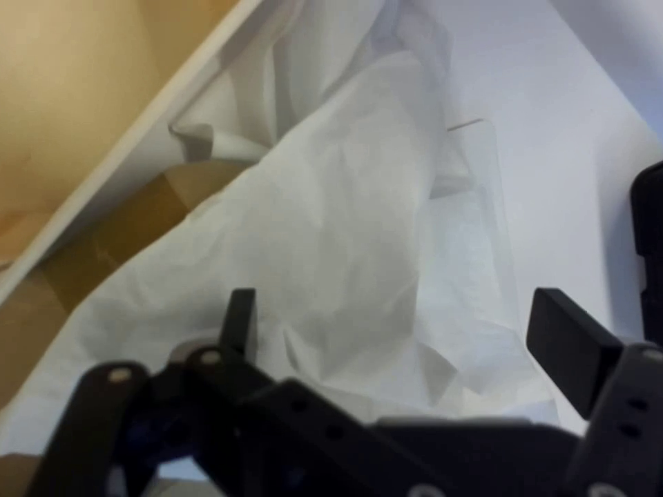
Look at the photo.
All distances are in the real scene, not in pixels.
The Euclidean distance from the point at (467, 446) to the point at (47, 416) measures 12.1 centimeters.
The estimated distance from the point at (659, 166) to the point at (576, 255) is 6.7 centimeters.
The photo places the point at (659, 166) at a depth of 29.9 centimeters.
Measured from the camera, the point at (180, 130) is 20.1 centimeters away.
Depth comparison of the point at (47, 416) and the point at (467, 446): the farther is the point at (47, 416).
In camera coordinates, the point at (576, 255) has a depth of 30.1 centimeters.
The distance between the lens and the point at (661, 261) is 30.1 centimeters.
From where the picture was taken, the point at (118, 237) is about 17.3 centimeters away.
